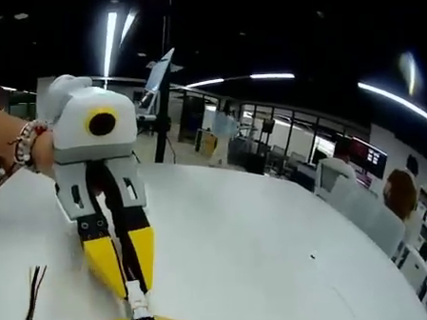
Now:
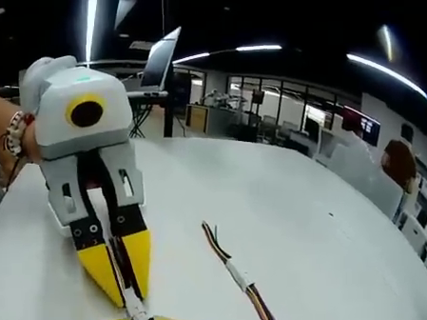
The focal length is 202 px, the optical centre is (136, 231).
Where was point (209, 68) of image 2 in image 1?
[223, 94]
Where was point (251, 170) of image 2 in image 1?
[230, 203]
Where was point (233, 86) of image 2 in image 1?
[245, 114]
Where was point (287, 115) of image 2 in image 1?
[296, 146]
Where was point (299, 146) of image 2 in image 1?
[304, 178]
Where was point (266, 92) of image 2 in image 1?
[277, 122]
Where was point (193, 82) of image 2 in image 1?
[207, 107]
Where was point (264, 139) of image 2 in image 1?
[272, 169]
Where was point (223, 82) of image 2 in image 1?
[237, 109]
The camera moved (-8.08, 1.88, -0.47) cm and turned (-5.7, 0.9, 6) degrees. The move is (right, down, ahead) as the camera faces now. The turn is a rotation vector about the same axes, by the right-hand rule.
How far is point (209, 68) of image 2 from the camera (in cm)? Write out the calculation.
In image 1: (223, 94)
Lens distortion: too large to triangulate
Depth by eye: about 441.8 cm
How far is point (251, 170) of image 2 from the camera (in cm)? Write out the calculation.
In image 1: (230, 203)
Lens distortion: too large to triangulate
Depth by eye: about 39.9 cm
